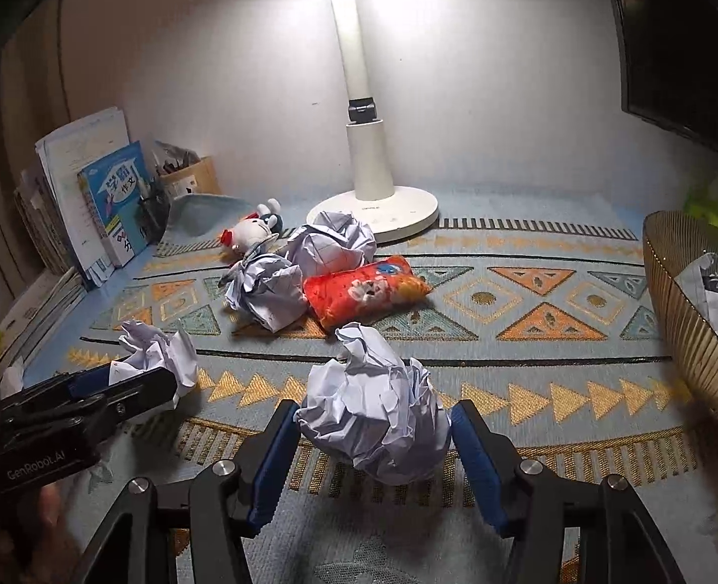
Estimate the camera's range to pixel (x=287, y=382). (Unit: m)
0.187 meters, roughly.

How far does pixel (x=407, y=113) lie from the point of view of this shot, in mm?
It's about 370 millimeters away.

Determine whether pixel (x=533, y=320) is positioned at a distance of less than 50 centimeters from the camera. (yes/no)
yes

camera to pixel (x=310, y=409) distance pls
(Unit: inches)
Close to 3.9 inches.

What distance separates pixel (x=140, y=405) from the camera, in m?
It's roughly 0.119 meters from the lens.

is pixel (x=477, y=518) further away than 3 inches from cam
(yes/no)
yes

